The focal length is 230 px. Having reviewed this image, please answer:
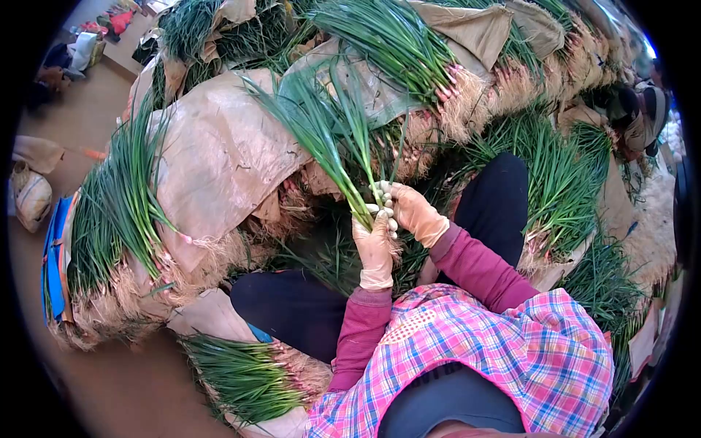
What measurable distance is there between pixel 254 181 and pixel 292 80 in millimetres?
307

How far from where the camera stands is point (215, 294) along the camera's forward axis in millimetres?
624

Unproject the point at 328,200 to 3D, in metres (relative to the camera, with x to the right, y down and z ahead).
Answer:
(-0.060, -0.032, 0.592)

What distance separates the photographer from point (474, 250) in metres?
0.363

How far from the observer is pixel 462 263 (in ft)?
1.202

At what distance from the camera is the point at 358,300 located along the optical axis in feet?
1.234

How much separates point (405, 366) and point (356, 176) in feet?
1.485

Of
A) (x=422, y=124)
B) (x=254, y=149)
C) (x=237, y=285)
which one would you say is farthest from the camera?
(x=422, y=124)

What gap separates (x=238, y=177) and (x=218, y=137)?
140 millimetres

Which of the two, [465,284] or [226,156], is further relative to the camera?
[226,156]

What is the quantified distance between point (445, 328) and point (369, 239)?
19.9 cm

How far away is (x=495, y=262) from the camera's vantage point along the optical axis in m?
0.346

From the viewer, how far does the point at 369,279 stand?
0.383m

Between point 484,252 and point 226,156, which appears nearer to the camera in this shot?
point 484,252

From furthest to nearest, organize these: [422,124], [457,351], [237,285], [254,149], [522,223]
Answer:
[422,124]
[254,149]
[522,223]
[237,285]
[457,351]

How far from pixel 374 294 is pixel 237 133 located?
487 mm

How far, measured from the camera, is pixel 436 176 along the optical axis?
2.213 ft

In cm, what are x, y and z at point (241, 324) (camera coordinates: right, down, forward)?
(-36.4, 37.2, 61.8)

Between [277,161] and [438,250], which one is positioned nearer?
[438,250]

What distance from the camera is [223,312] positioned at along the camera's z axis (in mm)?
624

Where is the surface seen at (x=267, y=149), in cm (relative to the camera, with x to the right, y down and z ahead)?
(-19.5, -14.9, 48.8)

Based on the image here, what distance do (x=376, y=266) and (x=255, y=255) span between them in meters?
0.385

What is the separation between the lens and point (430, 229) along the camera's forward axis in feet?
1.265
